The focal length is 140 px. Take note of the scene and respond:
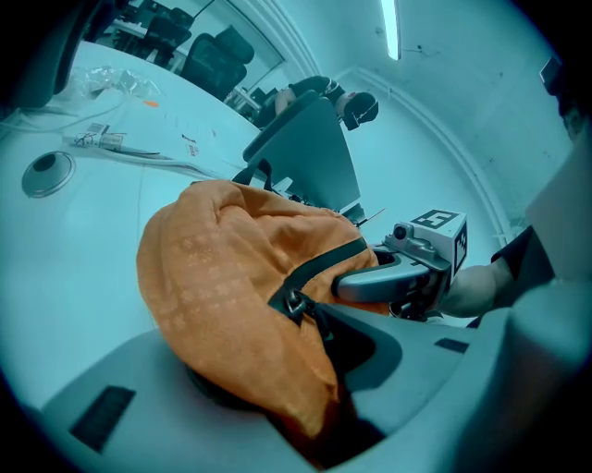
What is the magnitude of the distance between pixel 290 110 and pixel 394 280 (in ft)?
1.129

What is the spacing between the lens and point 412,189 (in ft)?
5.444

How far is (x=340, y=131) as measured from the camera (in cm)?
29.9

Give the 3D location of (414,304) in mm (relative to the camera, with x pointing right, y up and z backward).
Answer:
(141, -81, -127)

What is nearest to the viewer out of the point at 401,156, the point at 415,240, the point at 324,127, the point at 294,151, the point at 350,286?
the point at 350,286

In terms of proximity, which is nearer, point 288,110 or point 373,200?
point 288,110

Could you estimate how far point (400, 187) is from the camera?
1740 mm

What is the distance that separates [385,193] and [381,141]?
2.882 ft

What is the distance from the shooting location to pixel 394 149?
1707 millimetres

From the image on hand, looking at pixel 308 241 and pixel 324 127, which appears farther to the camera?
pixel 324 127

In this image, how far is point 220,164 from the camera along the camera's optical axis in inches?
9.91

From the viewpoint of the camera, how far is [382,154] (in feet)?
5.911

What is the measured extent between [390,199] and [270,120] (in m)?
1.914

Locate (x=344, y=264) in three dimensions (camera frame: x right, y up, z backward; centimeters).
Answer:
(4.4, -2.6, -12.1)

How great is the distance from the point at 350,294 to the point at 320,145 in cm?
36.1

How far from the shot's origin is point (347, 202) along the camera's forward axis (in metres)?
0.871

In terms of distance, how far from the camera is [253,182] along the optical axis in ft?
1.094

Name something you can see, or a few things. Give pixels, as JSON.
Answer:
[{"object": "backpack", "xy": [217, 269]}]
